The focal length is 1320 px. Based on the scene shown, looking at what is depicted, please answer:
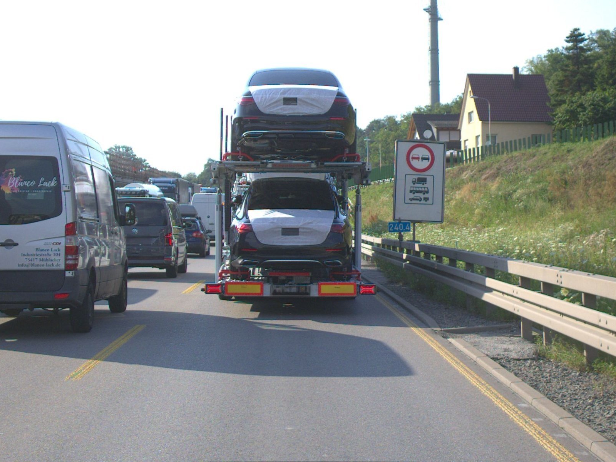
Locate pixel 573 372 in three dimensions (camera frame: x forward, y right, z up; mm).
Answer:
(12279, 2469, -1309)

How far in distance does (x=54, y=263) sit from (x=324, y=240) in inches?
196

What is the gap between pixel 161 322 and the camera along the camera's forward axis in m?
18.6

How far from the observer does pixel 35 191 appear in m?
15.1

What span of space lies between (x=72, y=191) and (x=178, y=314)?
5215mm

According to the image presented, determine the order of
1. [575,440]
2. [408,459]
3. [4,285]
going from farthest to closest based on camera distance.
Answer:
1. [4,285]
2. [575,440]
3. [408,459]

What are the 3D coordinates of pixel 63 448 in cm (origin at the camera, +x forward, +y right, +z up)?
(849, -158, -139)

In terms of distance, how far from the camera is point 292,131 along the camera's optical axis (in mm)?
18686

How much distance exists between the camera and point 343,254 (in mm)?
18915

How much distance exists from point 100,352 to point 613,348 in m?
6.20

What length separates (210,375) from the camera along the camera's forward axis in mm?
12673

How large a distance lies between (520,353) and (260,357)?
274 cm

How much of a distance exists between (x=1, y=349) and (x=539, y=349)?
6006mm

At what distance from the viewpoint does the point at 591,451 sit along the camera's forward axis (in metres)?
8.47

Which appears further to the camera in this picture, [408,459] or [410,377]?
[410,377]

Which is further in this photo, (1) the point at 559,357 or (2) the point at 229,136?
(2) the point at 229,136

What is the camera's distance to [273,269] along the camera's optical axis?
21.4 m

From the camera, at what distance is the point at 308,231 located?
18.9 m

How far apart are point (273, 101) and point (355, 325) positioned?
11.2 ft

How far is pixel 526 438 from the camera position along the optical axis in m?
8.91

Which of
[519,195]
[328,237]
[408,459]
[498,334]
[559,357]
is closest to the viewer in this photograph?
[408,459]

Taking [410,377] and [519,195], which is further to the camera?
[519,195]

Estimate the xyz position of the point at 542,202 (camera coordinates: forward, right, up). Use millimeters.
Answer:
(60813, 10796, 1286)
